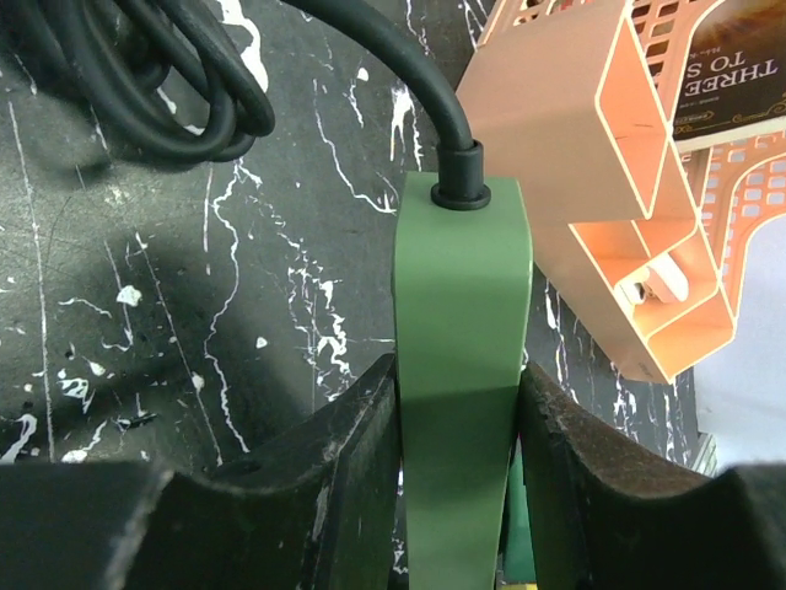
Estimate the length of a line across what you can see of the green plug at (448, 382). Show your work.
Actual size ≈ 2.7 cm
Edges: (398, 380), (517, 386)
Apparent size = √((517 - 398)² + (386 - 380)²) = 119 px
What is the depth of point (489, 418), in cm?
12.7
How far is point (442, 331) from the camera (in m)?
0.11
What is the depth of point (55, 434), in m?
0.15
